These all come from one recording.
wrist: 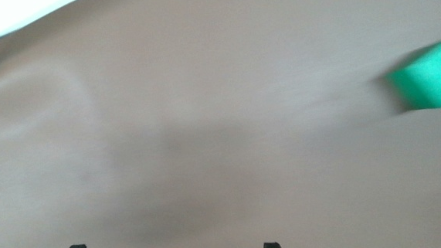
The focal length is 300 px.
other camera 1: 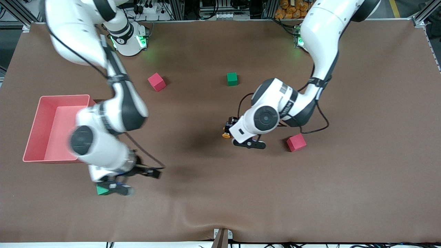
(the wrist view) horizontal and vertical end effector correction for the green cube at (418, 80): Right: 0.221 m, up: 0.101 m
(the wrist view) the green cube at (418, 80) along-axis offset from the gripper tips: 0.124 m
